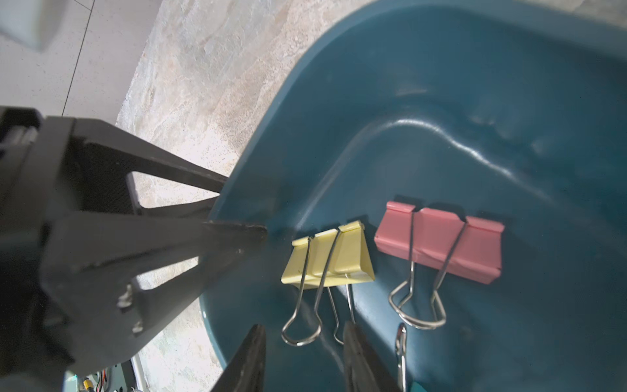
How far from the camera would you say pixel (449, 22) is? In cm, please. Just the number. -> 6.7
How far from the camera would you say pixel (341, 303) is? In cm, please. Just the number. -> 14.1
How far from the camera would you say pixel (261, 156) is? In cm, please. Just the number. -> 11.0
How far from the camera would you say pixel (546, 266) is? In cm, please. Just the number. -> 9.4
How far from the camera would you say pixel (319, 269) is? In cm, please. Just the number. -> 12.7
